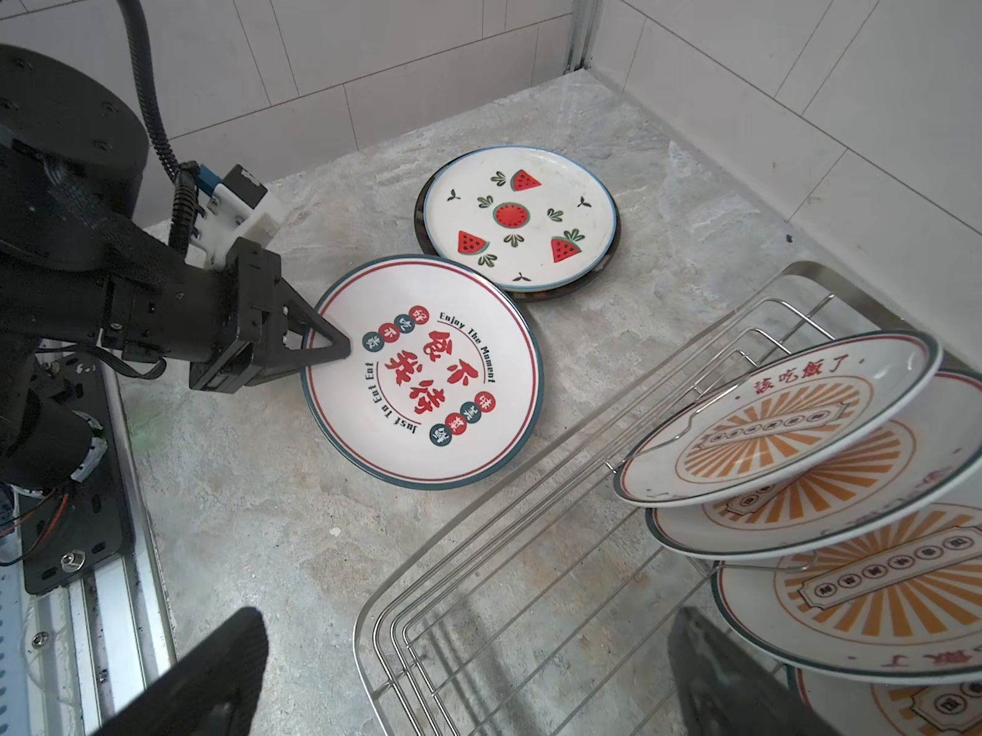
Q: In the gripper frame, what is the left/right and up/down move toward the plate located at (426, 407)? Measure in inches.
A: 1 inch left / 3 inches down
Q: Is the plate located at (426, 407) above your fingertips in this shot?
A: yes
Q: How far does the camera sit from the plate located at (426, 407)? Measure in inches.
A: approx. 14 inches
